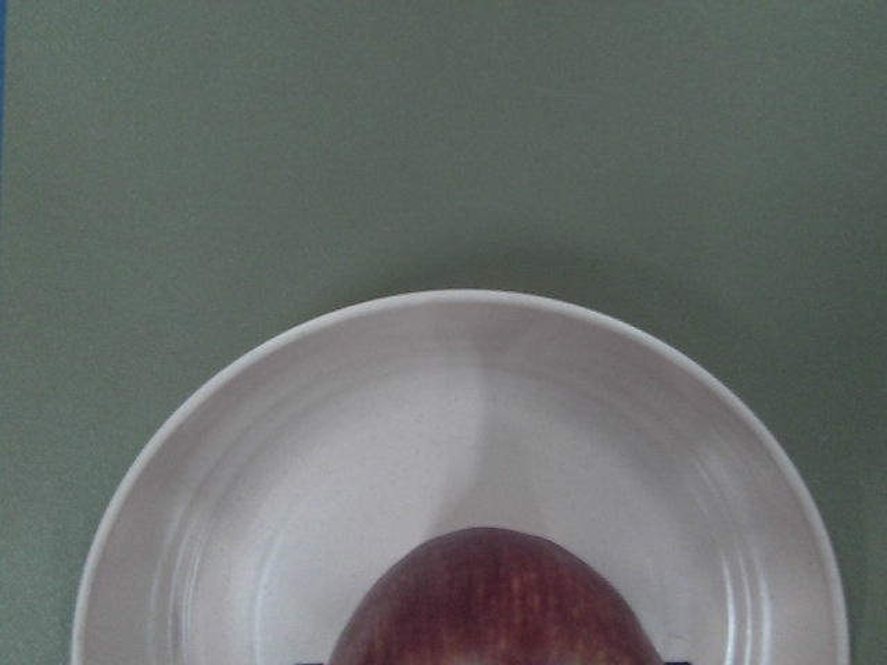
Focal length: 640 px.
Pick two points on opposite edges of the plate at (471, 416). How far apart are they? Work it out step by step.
Real size ≈ 17.2 cm
Opposite edges: (125, 477), (798, 477)
Apparent size = 798 - 125 = 673 px
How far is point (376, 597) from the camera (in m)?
0.15
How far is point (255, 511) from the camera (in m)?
0.18
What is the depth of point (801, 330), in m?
0.19
